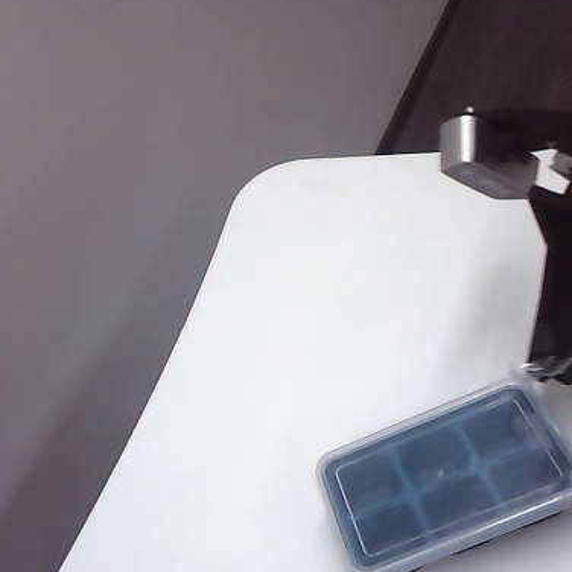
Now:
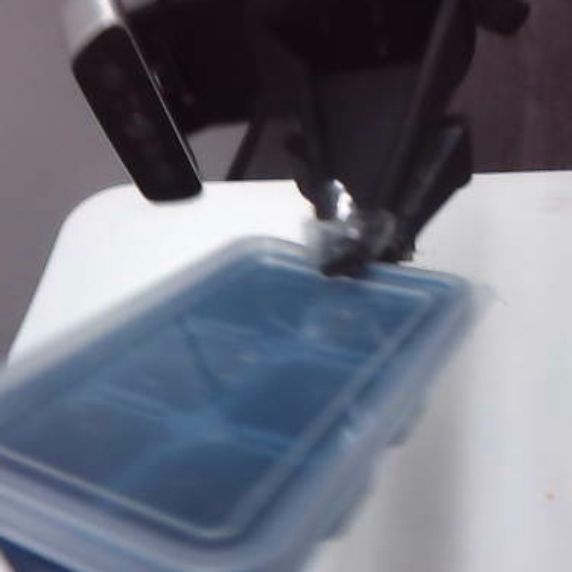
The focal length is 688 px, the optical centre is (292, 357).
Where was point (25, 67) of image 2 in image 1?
[192, 48]
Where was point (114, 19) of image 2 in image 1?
moved
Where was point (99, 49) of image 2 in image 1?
moved
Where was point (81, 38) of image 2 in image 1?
moved
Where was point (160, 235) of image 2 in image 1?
[330, 211]
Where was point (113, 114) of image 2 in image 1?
moved
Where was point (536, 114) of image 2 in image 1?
out of view
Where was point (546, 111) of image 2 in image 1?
out of view
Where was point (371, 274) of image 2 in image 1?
moved
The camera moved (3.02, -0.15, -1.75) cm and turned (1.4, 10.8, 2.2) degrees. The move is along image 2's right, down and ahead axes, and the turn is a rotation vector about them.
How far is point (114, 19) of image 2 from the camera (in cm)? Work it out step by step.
Same point in image 1: it moved, so can't triangulate
Depth ≈ 19.9 cm
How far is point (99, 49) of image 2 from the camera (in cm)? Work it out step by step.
Same point in image 1: it moved, so can't triangulate
Depth ≈ 20.3 cm
